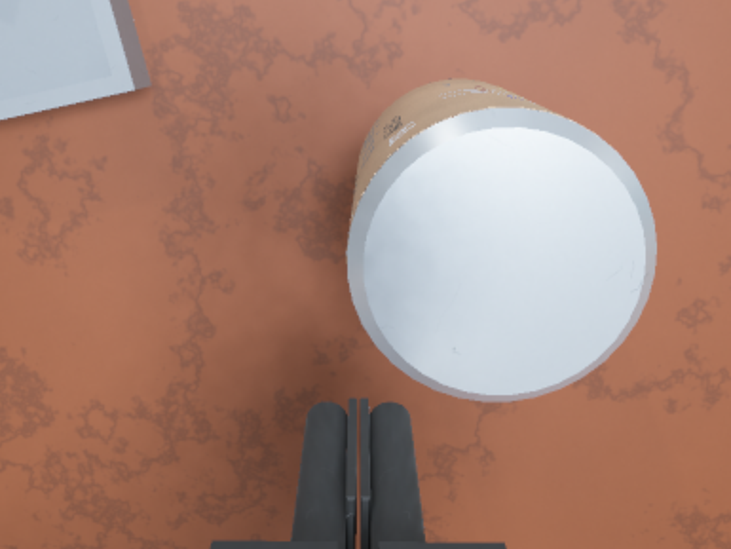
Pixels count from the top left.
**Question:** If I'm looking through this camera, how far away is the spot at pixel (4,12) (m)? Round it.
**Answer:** 0.26 m or so.

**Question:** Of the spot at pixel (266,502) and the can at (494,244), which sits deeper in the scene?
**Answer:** The spot at pixel (266,502), it's more distant.

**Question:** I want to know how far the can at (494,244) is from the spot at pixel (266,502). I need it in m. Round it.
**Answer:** That's roughly 0.20 m.

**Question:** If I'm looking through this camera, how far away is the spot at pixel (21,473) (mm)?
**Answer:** Approximately 321 mm.

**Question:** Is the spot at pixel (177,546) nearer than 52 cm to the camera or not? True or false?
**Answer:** true

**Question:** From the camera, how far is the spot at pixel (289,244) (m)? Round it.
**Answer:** I'd estimate 0.29 m.

